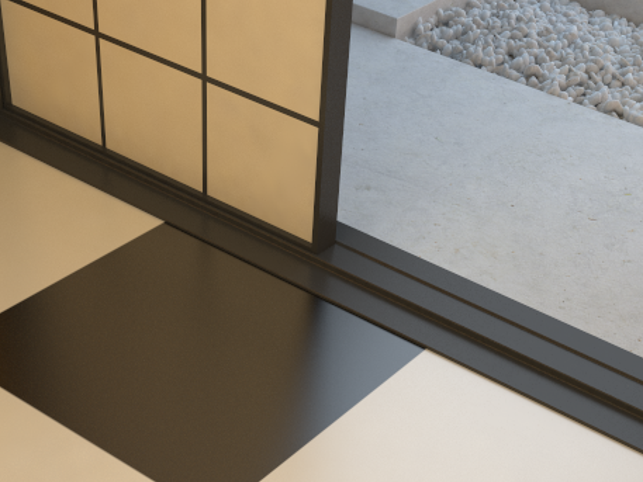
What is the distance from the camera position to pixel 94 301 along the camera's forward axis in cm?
238

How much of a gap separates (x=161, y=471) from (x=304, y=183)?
2.42ft

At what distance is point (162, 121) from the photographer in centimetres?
268

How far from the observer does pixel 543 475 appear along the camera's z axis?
2.03 metres

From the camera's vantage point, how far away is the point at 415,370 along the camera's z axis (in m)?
2.25

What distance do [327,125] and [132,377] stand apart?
601 mm

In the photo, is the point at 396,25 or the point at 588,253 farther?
the point at 396,25

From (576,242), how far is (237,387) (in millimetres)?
1074

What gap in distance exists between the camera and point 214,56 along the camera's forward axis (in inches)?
98.9

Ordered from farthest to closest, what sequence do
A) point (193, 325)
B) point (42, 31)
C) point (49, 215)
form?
point (42, 31), point (49, 215), point (193, 325)

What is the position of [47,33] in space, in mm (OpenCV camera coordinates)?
(-595, -444, 2803)

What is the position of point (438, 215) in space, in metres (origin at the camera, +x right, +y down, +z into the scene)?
(0.28, -0.06, 2.98)

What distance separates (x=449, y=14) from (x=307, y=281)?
1.75m

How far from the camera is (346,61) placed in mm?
2362

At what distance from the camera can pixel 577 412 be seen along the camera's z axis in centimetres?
216

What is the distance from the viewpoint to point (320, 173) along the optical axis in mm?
2435

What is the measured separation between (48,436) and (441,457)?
0.66 meters

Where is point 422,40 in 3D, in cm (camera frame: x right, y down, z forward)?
(31, -60, 389)

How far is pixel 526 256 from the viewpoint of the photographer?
112 inches

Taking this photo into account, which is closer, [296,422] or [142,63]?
[296,422]

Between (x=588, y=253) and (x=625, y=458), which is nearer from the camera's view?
(x=625, y=458)

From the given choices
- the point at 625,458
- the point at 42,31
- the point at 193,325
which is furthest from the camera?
the point at 42,31

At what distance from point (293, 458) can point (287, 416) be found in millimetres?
109
